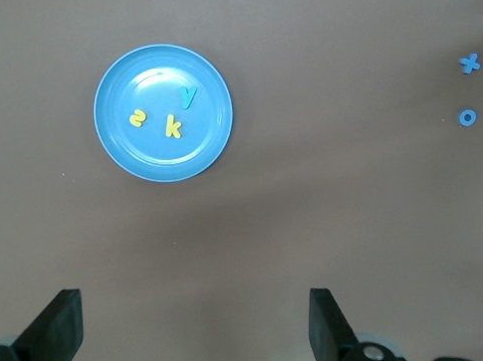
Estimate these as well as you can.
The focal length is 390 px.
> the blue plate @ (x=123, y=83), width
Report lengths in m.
0.200 m, roughly.
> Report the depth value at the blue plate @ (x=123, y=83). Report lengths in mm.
Estimated at 556 mm.
